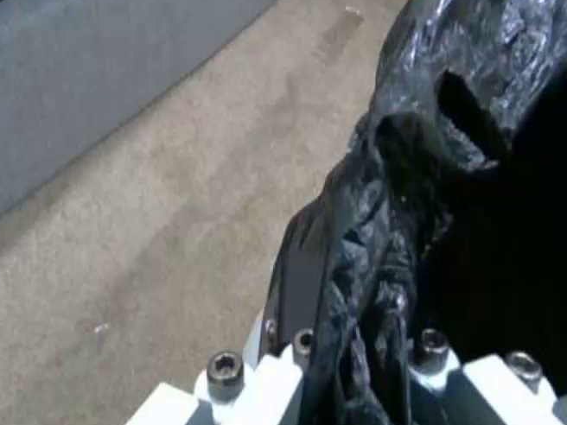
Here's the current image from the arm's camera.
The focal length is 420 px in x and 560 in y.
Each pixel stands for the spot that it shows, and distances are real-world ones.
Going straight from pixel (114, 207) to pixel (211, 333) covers 18.6 centimetres.
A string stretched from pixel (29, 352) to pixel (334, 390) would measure 44.7 centimetres.
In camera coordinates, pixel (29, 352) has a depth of 43.9 centimetres.
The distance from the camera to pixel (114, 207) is 55.7 centimetres.
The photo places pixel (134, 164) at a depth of 60.2 centimetres.
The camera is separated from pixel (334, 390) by 9.2 centimetres.
